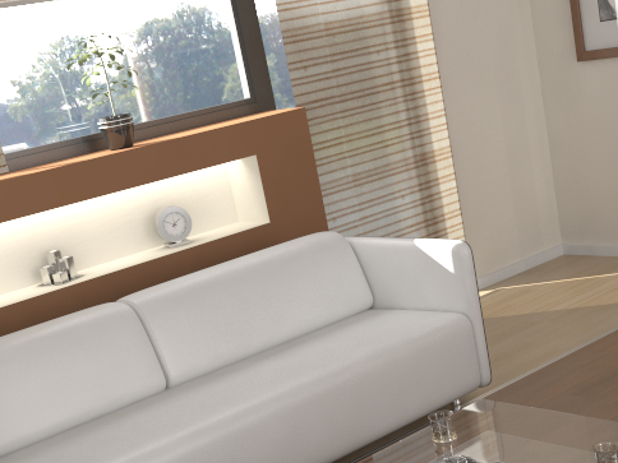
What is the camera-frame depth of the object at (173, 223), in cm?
505.5
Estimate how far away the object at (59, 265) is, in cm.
471.1
